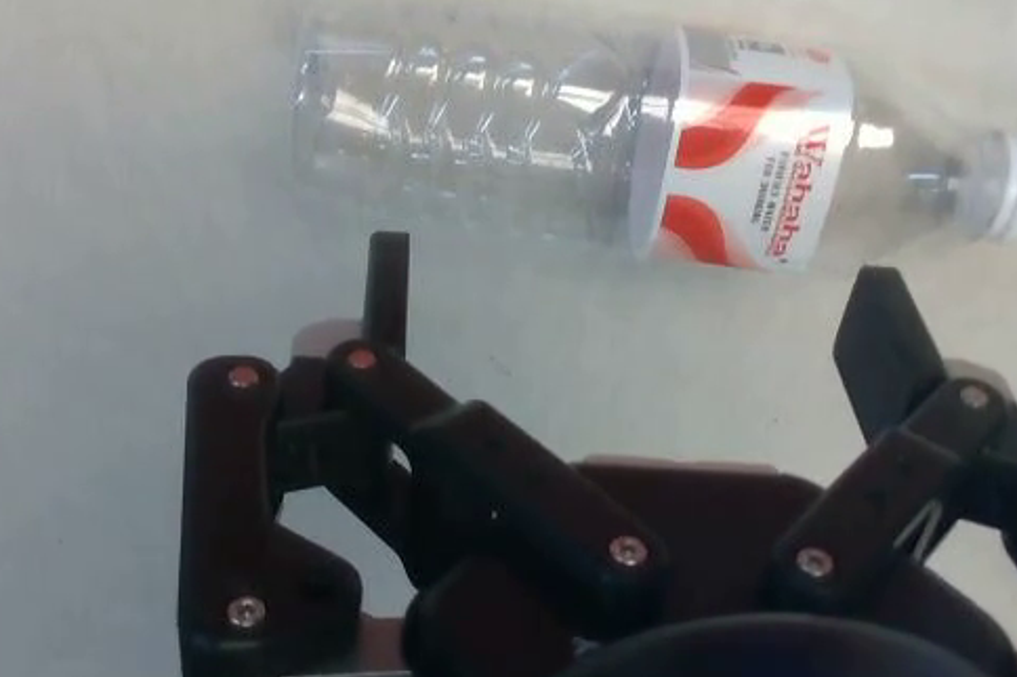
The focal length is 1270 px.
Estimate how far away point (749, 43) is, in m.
0.372
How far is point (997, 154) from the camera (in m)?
0.381
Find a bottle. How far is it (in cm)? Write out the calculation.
Pixel: (704, 146)
Opposite edges: (666, 254), (691, 28)
Apparent size = √((691 − 666)² + (254 − 28)²) = 227 px
Real size ≈ 6.4 cm
Distance from the camera = focal length × real size ÷ apparent size = 1270 × 6.4 ÷ 227 = 35.8 cm
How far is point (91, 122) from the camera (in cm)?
42.1
